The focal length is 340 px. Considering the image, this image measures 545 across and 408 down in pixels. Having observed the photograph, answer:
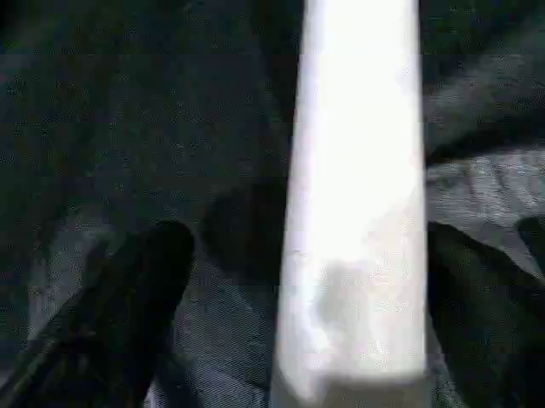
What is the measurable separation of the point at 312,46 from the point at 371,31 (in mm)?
17

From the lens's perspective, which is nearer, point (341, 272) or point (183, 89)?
point (341, 272)

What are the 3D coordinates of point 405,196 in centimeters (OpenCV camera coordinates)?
(3.3, -0.3, 8.3)

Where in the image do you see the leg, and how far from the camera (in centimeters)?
(358, 212), 8.1 centimeters

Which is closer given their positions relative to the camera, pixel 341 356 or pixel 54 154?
pixel 341 356

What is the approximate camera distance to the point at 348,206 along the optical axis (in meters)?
0.081

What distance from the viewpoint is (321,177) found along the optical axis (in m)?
0.084

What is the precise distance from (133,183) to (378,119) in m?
0.094

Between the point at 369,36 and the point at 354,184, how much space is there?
0.144 ft

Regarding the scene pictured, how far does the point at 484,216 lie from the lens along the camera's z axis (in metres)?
0.109

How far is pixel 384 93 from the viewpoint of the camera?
0.090m

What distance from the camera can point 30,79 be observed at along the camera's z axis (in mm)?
146

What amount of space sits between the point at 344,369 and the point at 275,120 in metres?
0.088

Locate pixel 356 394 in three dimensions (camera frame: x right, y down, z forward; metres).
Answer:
(0.018, 0.040, 0.071)

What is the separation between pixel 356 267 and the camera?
3.00 inches

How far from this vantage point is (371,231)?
0.079 meters

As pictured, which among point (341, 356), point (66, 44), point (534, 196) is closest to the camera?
point (341, 356)

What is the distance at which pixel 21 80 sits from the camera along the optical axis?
146mm
